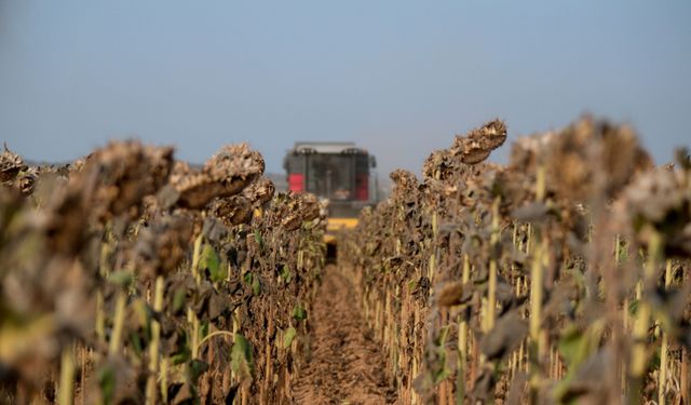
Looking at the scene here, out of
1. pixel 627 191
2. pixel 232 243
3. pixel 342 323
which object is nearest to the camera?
pixel 627 191

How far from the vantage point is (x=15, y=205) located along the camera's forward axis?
4453 mm

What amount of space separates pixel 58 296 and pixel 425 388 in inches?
198

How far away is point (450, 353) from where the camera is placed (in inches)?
364

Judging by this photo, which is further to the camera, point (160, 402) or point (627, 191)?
point (160, 402)

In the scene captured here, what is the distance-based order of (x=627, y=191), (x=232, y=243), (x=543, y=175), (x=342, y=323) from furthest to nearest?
(x=342, y=323), (x=232, y=243), (x=543, y=175), (x=627, y=191)

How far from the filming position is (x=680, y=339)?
6.25 m

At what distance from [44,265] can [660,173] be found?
221 centimetres

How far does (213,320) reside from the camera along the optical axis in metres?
10.3

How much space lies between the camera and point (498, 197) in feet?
25.1

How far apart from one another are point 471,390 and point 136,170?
237 cm

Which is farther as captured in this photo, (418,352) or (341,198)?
(341,198)

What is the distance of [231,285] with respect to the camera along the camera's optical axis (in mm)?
12695

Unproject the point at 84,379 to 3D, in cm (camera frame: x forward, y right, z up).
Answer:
(1235, -188, -128)

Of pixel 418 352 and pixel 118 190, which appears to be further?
pixel 418 352

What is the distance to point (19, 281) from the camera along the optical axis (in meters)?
4.15

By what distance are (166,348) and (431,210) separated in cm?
647

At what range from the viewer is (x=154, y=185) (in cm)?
693

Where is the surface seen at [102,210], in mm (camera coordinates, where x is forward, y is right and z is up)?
(5898, -840, -26)

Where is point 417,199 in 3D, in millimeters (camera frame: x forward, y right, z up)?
(15477, 650, 29)

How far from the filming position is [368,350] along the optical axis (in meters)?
25.8

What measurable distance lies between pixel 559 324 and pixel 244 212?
2.96m

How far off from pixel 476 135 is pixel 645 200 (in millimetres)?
5817
